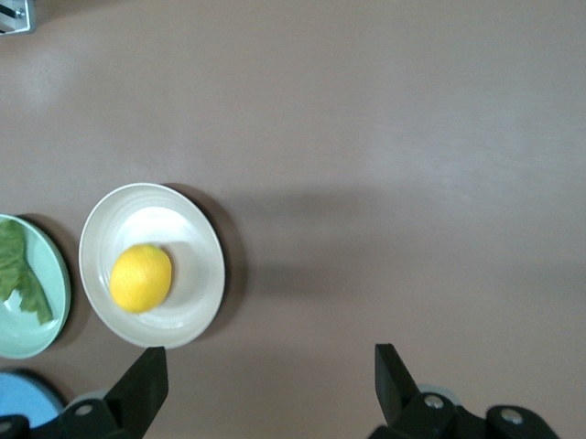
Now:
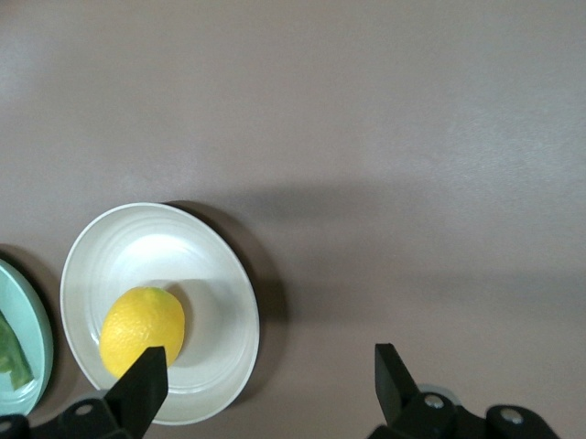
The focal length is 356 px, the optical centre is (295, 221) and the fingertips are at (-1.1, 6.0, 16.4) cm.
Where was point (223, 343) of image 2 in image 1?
[199, 290]
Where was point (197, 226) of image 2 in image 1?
[183, 202]
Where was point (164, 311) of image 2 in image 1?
[157, 261]
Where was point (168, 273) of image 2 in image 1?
[160, 236]
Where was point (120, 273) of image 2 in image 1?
[124, 236]
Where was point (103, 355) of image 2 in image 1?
[111, 290]
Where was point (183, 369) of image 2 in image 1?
[169, 309]
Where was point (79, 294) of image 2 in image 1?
[92, 251]
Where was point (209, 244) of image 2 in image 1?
[191, 216]
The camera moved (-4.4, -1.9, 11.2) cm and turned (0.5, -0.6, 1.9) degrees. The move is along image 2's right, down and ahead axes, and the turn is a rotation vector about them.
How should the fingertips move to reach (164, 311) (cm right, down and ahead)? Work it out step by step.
In image 1: (157, 261)
Lens distortion: small
Without the rotation = (157, 261) rotated by (-0.5, 0.6, -1.9) degrees = (163, 268)
Parallax in y = 268 - 311 = -43 px
Pixels from centre = 268 - 221 = 47 px
Depth = (focal length * move down - pixels from centre * move ahead) / parallax = (356 * (-1.9) - 47 * 11.2) / (-43) = (-676.4 - 526.4) / (-43) = -1202.8 / (-43) = 28.0 cm
Right of the camera ~ -10.3 cm
Down from the camera ~ 7.2 cm
Offset = (right, down, depth) - fingertips = (-10.3, 7.2, 28.0) - (-1.1, 6.0, 16.4) = (-9.2, 1.2, 11.6) cm
Is that point where the fingertips would close? no
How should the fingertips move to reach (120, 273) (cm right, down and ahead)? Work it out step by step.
In image 1: (124, 236)
Lens distortion: small
Without the rotation = (124, 236) rotated by (-0.5, 0.6, -1.9) degrees = (129, 245)
Parallax in y = 245 - 273 = -28 px
Pixels from centre = 245 - 221 = 24 px
Depth = (focal length * move down - pixels from centre * move ahead) / parallax = (356 * (-1.9) - 24 * 11.2) / (-28) = (-676.4 - 268.8) / (-28) = -945.2 / (-28) = 33.8 cm
Right of the camera ~ -16.8 cm
Down from the camera ~ 5.0 cm
Offset = (right, down, depth) - fingertips = (-16.8, 5.0, 33.8) - (-1.1, 6.0, 16.4) = (-15.7, -1.0, 17.4) cm
Is that point where the fingertips would close? no
